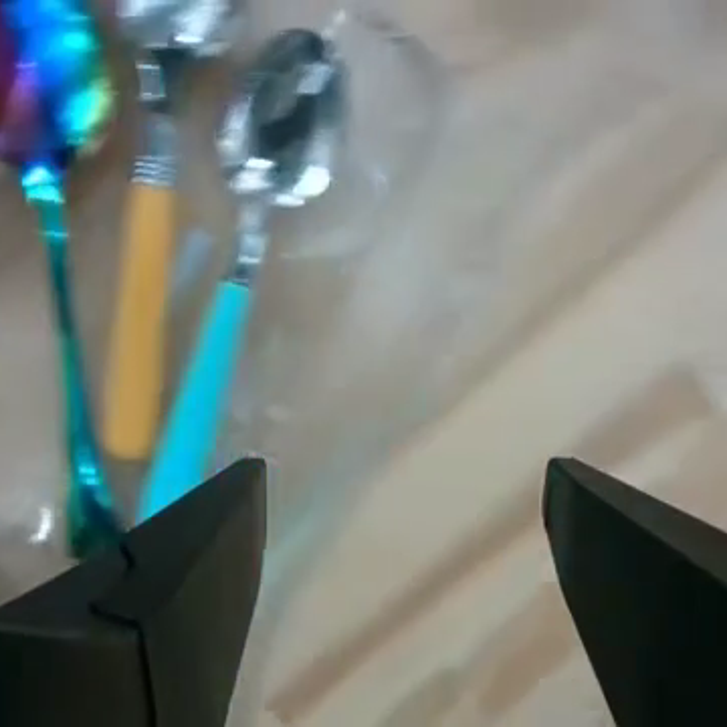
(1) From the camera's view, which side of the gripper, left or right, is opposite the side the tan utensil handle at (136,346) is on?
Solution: right
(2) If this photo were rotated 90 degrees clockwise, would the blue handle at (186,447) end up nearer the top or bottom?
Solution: top
